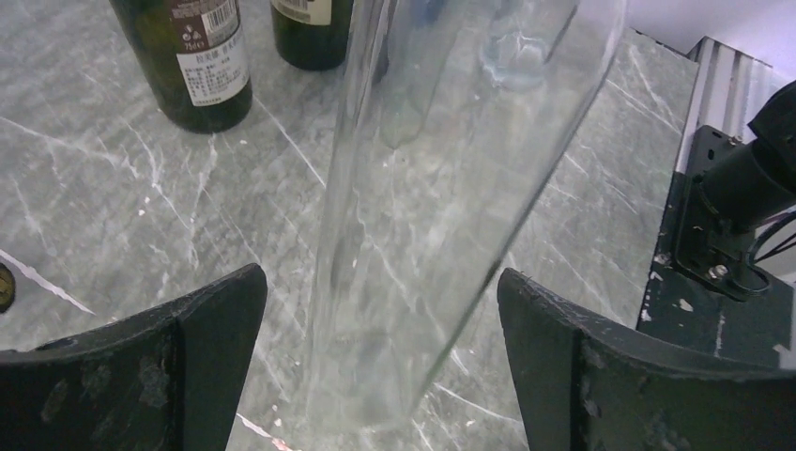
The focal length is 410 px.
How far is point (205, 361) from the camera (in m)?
0.098
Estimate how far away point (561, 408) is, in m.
0.096
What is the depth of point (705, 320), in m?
0.328
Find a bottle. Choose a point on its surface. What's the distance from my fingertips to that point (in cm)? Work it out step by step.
Where the fingertips would meet: pixel (380, 275), depth ≈ 14.9 cm
Bottle: pixel (183, 33), depth ≈ 24.5 cm
Ahead = object depth - fingertip depth = 24.5 - 14.9 = 9.6 cm
Right of the fingertips ≈ -12.5 cm
Down from the fingertips ≈ -13.6 cm
Straight-line distance = √(ahead² + right² + down²) = √(9.6² + (-12.5)² + (-13.6)²) = 20.8 cm
